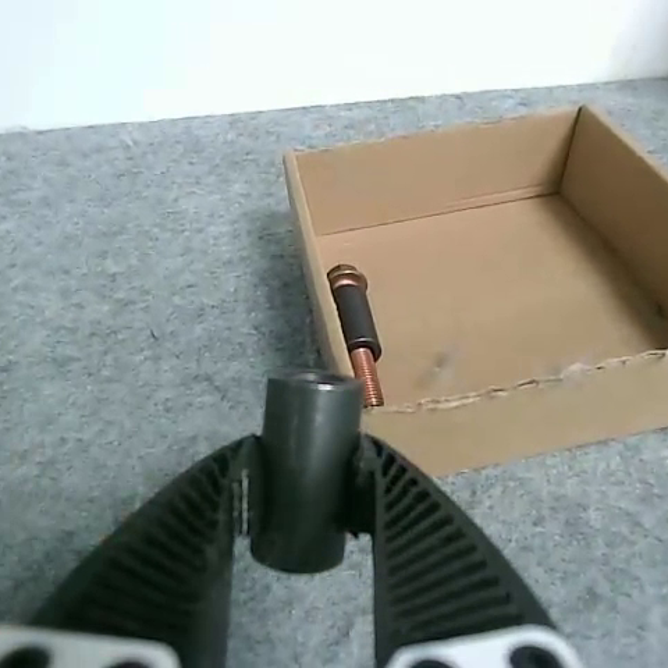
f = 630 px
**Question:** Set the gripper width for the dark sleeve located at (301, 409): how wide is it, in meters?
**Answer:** roughly 0.016 m

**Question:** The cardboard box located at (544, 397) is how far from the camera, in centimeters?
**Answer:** Roughly 20.0 cm from the viewpoint.

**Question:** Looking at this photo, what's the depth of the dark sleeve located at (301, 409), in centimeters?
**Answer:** Roughly 10.9 cm.

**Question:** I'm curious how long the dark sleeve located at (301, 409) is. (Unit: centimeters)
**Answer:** 3.6 cm or so.

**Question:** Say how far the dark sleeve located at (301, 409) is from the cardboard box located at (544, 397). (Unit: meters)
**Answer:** Estimated: 0.117 m.

